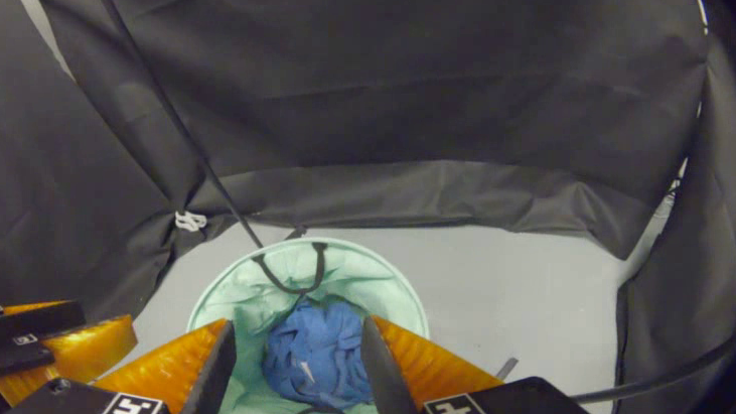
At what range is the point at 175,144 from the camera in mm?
860

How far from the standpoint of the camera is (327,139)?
0.851 m

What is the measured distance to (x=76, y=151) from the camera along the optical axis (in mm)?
635

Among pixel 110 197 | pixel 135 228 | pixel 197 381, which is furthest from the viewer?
pixel 135 228

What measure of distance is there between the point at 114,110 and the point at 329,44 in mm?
702

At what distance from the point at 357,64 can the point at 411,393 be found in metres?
0.689

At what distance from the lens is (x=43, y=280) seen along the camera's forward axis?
2.131 ft

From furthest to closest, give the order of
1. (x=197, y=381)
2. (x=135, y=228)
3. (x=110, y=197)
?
(x=135, y=228), (x=110, y=197), (x=197, y=381)

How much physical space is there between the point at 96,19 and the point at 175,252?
99.2 cm

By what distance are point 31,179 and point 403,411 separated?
1.076 metres

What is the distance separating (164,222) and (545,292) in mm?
1347

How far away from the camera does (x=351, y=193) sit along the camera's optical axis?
41.91 inches

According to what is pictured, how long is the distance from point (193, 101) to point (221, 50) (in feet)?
0.653

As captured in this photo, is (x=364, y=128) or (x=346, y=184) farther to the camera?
(x=346, y=184)

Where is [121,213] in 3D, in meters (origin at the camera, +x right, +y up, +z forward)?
(-0.823, -0.030, 0.851)

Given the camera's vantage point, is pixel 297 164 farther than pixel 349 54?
Yes

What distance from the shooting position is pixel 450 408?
73 millimetres

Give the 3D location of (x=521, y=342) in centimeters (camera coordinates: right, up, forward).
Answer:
(46.0, -43.0, 77.1)

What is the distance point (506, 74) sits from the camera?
0.634m

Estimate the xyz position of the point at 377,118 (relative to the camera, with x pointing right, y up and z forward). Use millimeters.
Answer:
(29, 250, 781)

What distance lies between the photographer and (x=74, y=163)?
64.1 cm

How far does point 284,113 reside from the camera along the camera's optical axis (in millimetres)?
761

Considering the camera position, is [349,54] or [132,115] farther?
[132,115]
